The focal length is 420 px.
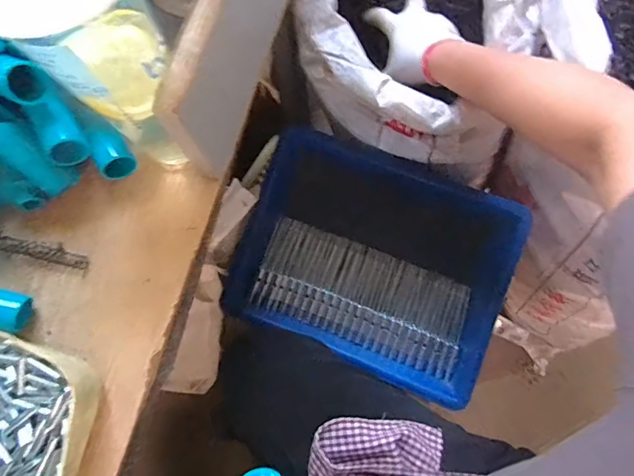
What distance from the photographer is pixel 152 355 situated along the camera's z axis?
347 mm

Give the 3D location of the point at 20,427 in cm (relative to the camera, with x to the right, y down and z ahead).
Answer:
(-20.3, 13.0, 30.6)

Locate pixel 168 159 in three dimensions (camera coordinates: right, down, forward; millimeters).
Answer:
(-133, -72, 393)

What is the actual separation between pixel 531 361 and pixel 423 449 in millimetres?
587

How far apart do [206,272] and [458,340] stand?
0.359 m

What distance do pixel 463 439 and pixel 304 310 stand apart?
259 mm

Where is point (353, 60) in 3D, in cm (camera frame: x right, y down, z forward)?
(4.0, -18.8, 44.3)

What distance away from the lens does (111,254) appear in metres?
0.373

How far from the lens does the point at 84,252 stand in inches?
14.77

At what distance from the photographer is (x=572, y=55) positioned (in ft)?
1.233

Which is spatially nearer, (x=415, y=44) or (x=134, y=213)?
(x=134, y=213)

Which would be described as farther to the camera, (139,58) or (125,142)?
(125,142)

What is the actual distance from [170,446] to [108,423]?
2.135 feet

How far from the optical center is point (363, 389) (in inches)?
20.41

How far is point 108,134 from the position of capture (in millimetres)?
381

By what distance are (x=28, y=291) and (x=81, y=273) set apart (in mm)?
44

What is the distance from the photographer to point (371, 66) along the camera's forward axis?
44.9 cm

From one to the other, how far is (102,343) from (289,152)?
0.333 metres

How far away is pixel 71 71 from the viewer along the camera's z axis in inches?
10.22

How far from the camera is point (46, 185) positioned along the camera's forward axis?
1.186ft

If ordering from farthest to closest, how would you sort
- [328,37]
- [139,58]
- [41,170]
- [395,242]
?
[395,242], [328,37], [41,170], [139,58]

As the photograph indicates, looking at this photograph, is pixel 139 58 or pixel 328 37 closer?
pixel 139 58

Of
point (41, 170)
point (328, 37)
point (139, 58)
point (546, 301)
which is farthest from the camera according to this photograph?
point (546, 301)
